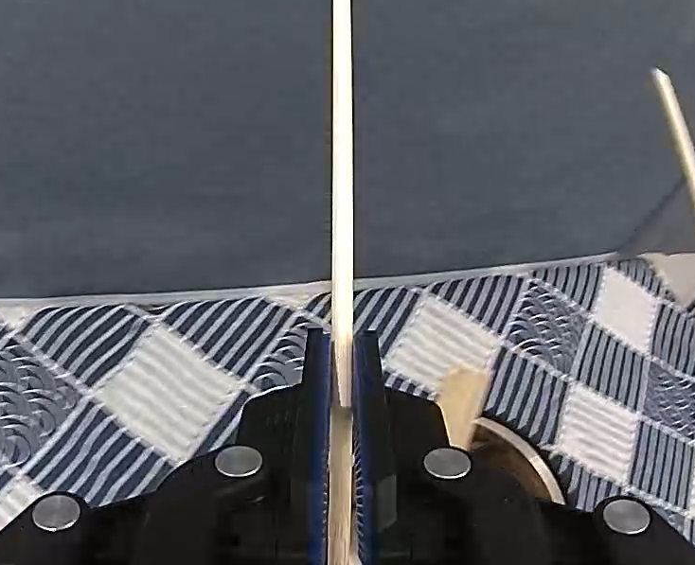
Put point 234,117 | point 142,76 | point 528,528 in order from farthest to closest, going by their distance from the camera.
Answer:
point 234,117 > point 142,76 > point 528,528

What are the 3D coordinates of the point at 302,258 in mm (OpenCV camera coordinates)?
(-33, -17, 423)

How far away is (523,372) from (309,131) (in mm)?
272

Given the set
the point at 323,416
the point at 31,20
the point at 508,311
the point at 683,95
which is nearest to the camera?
the point at 323,416

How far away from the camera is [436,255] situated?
0.47 m

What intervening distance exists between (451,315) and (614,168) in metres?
0.18

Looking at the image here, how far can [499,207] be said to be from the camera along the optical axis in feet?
1.45

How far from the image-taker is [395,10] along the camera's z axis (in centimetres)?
26.9

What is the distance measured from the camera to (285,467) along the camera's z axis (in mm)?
86

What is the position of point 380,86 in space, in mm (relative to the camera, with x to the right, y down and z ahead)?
(18, -107, 308)

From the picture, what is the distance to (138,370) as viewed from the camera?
0.38 metres

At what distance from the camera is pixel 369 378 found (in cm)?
10.7

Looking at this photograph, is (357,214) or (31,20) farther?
(357,214)

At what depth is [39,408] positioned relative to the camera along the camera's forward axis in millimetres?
339

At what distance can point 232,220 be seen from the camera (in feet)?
1.21

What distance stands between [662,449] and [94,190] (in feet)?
1.61

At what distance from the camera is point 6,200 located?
296 millimetres

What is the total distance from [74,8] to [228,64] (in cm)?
8.3

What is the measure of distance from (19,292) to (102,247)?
8.1 centimetres

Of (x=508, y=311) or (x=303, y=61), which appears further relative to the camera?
(x=508, y=311)

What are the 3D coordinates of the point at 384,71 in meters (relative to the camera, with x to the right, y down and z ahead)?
(0.021, -0.114, 0.301)

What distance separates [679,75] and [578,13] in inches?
5.30

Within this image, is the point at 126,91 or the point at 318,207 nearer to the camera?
the point at 126,91
